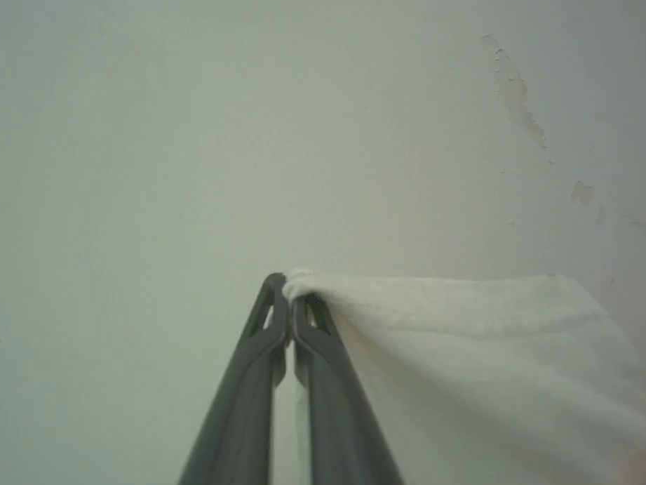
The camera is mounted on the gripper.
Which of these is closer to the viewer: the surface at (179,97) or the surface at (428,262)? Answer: The surface at (428,262)
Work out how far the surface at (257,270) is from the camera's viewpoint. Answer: 22.6 cm
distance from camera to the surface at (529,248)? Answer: 21.7 cm
